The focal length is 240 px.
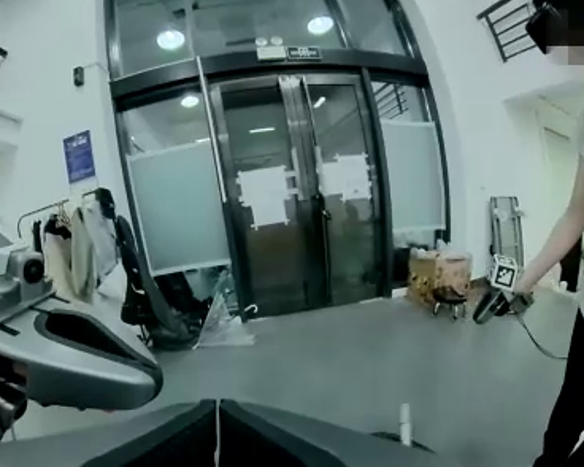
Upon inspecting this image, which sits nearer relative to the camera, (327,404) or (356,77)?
(327,404)

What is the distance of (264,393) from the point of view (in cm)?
131.8

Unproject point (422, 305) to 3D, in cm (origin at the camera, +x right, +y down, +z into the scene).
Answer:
(141.4, 69.5, 246.4)

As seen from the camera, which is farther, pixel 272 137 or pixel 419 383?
pixel 272 137

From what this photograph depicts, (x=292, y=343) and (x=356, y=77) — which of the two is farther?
(x=356, y=77)

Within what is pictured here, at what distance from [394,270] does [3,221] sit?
4.401 meters

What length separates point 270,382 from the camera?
4.710 ft

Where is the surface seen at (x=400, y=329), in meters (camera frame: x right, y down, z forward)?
(0.992, 0.791, 2.029)

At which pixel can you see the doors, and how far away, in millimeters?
(267,234), 2427 millimeters

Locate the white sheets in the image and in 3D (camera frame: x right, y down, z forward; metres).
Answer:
(259, 191), at (-0.306, -0.417, 2.380)

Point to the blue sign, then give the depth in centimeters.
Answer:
(76, 158), 161.3 centimeters

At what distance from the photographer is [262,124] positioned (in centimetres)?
235.3

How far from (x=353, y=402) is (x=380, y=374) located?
33.5cm

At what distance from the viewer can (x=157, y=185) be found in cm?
214.8

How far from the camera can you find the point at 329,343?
1.894 m

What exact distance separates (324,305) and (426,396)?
4.938 ft

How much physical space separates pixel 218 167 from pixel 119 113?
1231 millimetres

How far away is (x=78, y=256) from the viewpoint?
4.124ft

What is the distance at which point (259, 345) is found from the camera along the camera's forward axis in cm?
190.9

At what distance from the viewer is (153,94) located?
208.8 cm
